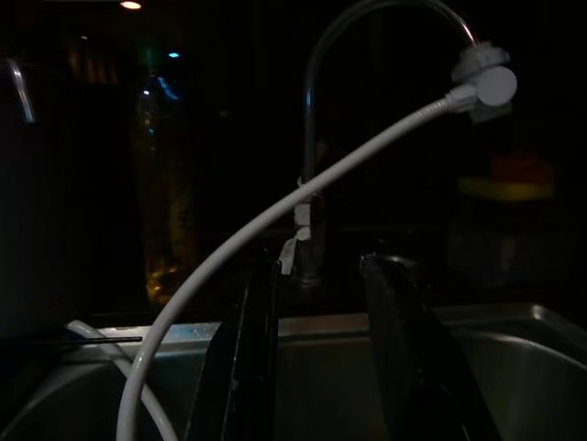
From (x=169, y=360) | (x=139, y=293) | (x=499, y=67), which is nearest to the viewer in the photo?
(x=499, y=67)

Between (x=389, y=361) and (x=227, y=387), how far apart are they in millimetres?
36

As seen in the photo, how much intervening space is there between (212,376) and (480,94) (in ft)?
0.93

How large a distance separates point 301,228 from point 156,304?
0.18 m

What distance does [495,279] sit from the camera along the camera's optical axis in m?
0.42

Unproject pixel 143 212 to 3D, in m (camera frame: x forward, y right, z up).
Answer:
(0.385, -0.158, 0.002)

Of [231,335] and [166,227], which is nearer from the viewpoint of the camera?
[231,335]

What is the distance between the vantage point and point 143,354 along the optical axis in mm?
284

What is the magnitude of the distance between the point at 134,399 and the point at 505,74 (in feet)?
1.18

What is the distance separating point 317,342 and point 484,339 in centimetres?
16.7

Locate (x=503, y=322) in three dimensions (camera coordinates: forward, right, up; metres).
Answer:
(0.374, 0.216, -0.110)

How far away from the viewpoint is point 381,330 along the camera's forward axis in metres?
0.09

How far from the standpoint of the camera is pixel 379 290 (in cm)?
9.3

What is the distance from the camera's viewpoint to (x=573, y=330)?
349 millimetres

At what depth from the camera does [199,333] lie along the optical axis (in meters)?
0.36

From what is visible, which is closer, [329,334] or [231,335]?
[231,335]

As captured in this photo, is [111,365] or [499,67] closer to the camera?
[499,67]

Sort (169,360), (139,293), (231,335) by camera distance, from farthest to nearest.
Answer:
1. (139,293)
2. (169,360)
3. (231,335)

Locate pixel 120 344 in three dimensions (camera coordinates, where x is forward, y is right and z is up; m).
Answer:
(0.349, -0.166, -0.124)

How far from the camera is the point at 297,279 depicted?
430mm

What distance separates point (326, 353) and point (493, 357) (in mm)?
167

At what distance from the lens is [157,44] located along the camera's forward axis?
37.2 cm

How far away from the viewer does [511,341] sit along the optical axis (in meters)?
0.35
